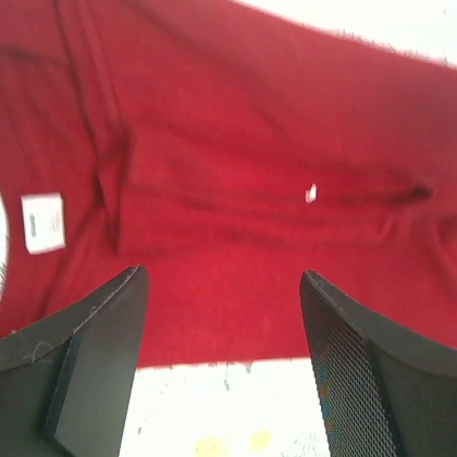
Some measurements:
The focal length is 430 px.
Q: If you cut the photo in half but wanted to keep the white label at (x=42, y=209), which half would you keep, right or left?
A: left
Q: With x increasing rightward, is the step dx from the image centre to the white label at (x=42, y=209) positive?
A: no
